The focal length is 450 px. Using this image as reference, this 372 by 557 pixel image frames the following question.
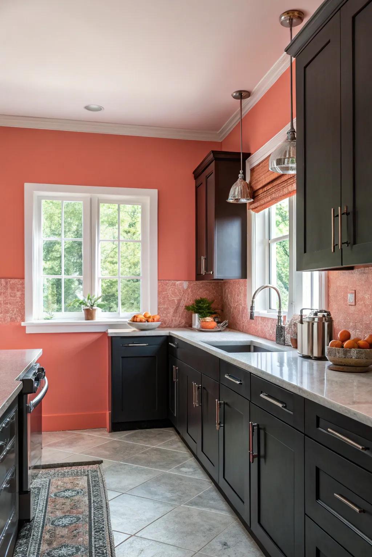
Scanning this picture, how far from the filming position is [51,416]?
4.23 meters

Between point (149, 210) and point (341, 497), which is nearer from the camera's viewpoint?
point (341, 497)

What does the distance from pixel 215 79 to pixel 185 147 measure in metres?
1.26

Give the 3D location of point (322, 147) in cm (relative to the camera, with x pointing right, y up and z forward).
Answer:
(63, 61, 209)

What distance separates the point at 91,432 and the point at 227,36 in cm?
342

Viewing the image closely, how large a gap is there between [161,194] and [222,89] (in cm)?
130

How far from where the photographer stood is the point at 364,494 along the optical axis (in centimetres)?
130

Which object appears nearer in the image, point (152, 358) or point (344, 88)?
point (344, 88)

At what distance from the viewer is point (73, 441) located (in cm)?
388

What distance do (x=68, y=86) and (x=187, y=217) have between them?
1689 mm

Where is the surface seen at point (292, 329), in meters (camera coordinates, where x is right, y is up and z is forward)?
(0.68, -0.32, 2.85)

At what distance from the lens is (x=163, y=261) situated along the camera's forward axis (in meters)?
4.58

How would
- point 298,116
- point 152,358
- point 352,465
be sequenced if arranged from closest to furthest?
point 352,465 → point 298,116 → point 152,358

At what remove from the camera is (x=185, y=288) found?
15.1ft

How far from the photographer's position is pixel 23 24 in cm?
274

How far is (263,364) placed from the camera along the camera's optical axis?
2186mm

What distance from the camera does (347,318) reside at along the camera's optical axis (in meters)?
2.46

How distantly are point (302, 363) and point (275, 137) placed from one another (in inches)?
68.6

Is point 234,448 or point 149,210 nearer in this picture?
point 234,448

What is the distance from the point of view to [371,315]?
7.38 feet

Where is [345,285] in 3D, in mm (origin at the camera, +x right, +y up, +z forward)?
(877, -39, 2477)

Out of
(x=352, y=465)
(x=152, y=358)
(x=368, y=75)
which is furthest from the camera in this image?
(x=152, y=358)

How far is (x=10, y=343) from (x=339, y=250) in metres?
3.31
